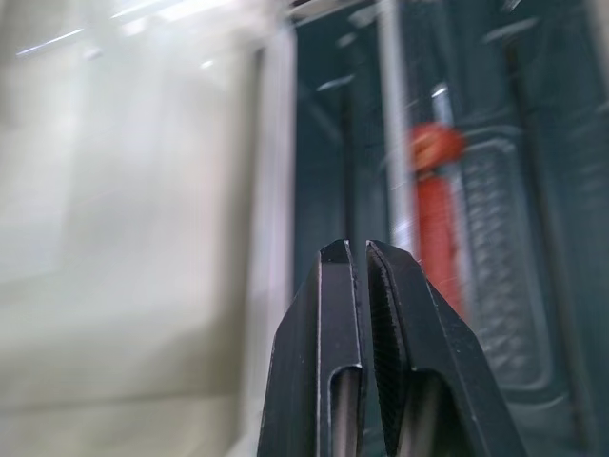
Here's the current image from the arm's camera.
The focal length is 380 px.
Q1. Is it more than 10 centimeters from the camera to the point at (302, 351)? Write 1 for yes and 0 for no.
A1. 0

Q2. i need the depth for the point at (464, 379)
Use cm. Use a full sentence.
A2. From where the picture was taken, the point at (464, 379) is about 5.8 centimeters away.

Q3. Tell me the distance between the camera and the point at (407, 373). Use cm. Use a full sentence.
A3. From the look of it, the point at (407, 373) is 5.8 centimeters from the camera.

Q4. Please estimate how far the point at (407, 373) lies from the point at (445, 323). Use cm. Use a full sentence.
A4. The vector from the point at (407, 373) to the point at (445, 323) has a length of 1.3 centimeters.

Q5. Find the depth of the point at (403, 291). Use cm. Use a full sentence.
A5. The point at (403, 291) lies at roughly 7.0 centimeters from the camera.

